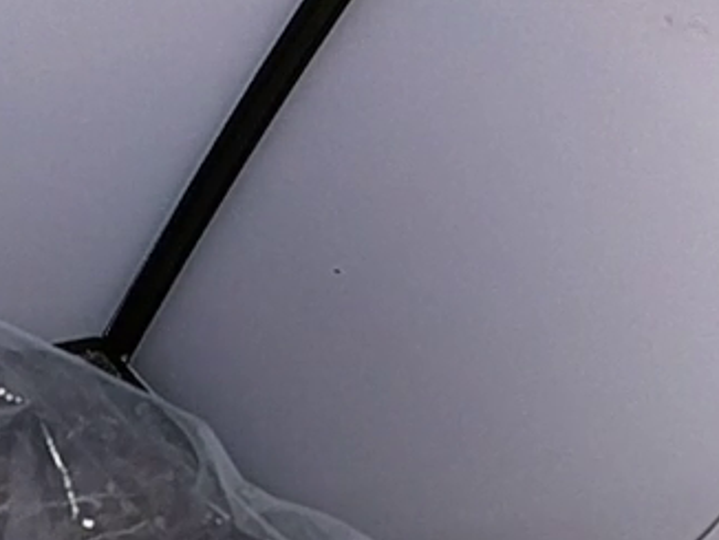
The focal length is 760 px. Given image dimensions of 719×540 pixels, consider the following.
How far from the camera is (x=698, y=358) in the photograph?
0.606 metres

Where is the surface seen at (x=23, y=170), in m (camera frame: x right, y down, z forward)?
(-0.279, -0.089, 0.589)

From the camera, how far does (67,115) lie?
1.949ft

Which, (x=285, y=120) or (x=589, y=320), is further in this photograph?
(x=285, y=120)

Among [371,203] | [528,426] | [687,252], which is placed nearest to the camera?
[687,252]

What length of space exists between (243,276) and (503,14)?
38.0 centimetres

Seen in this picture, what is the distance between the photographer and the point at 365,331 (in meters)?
0.743

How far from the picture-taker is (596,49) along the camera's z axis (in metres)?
0.636

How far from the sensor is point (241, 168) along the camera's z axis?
80.0cm

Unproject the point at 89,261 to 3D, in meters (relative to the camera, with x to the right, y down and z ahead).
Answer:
(-0.277, -0.013, 0.745)

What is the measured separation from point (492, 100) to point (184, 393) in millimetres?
470

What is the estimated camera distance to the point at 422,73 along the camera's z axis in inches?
27.89

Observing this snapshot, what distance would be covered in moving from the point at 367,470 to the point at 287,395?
11.6cm

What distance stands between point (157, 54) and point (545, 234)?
37.7cm

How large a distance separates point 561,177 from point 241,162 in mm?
335

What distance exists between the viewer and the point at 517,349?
0.678 meters

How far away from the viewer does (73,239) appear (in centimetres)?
70.3

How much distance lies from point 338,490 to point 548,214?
1.150ft

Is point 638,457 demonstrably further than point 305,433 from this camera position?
No

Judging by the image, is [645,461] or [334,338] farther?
[334,338]

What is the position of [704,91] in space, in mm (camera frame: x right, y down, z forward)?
(295, -159, 596)

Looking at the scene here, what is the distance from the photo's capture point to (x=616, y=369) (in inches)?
25.12

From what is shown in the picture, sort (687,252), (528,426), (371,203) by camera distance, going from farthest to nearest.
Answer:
(371,203) → (528,426) → (687,252)
